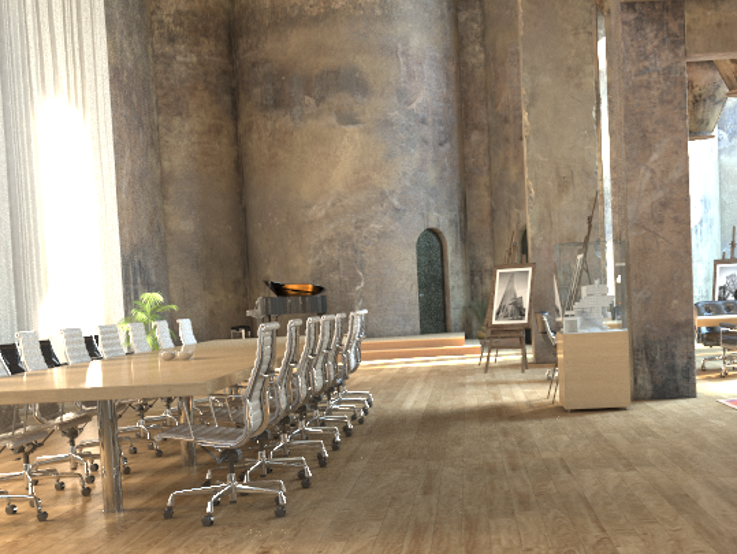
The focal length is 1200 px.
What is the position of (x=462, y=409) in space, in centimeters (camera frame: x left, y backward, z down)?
(-93, -1174, 131)

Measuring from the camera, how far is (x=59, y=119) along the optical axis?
19.1 m

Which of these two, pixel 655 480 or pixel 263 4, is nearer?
pixel 655 480

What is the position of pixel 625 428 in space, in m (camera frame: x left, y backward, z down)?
(-2.04, -9.39, 1.20)

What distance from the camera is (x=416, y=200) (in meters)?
25.8

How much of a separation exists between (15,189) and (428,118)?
11.2 metres

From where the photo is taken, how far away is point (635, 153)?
38.6 ft

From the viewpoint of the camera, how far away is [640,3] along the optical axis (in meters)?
11.8

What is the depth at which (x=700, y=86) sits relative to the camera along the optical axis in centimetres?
2040

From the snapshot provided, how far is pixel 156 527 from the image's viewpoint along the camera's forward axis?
6166 millimetres

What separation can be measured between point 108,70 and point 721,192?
1340cm

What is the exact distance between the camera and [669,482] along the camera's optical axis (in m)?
6.69

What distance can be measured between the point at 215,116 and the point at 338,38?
3357 mm

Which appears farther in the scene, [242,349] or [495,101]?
[495,101]

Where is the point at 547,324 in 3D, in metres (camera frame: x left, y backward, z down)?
(-2.19, -14.64, 0.59)

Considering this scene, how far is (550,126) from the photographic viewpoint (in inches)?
738

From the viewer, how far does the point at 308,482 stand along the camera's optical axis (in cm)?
720

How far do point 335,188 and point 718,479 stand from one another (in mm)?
19249

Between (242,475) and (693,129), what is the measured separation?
1500 cm

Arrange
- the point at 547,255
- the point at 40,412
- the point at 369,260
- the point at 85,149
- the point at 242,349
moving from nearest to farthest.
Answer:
the point at 40,412 → the point at 242,349 → the point at 547,255 → the point at 85,149 → the point at 369,260

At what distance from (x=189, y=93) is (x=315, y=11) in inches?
128

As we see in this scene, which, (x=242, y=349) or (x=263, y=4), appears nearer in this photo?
(x=242, y=349)

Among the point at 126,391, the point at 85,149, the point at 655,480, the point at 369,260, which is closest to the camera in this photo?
the point at 126,391
